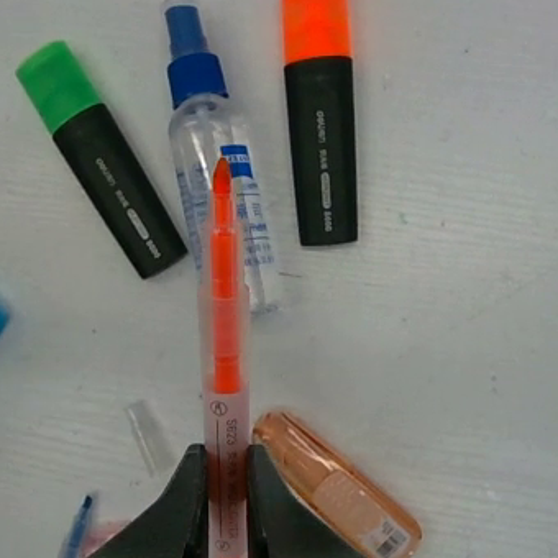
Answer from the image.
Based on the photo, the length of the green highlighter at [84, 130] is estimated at 4 inches.
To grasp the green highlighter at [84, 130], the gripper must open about 1 inch.
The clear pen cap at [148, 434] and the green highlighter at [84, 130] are 5 inches apart.
